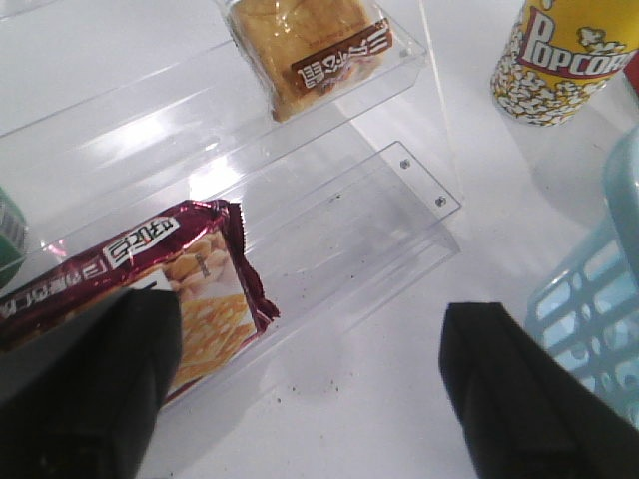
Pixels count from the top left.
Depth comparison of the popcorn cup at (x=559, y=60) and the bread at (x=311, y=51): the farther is the popcorn cup.
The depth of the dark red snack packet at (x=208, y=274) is 10.5 inches.
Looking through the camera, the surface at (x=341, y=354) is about 13.9 inches away.
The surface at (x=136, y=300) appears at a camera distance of 4.1 inches.
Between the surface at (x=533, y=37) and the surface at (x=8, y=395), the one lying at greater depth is the surface at (x=533, y=37).
